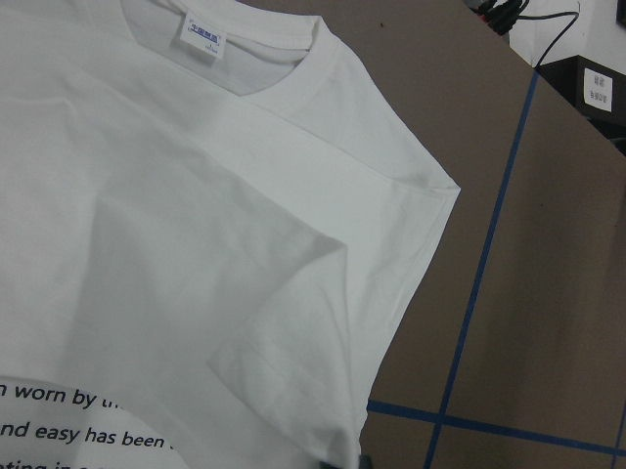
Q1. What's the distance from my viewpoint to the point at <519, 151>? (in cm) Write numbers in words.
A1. fifty-two centimetres

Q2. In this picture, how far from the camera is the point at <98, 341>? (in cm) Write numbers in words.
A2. twenty-nine centimetres

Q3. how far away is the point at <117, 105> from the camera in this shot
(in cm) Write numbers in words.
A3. twenty-nine centimetres

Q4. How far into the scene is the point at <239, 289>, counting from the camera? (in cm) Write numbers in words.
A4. thirty-three centimetres

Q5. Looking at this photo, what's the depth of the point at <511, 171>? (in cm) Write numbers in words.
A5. fifty-one centimetres

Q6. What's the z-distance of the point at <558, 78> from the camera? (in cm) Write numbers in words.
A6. sixty-six centimetres

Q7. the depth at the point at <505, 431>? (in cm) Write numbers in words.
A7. fifty-three centimetres

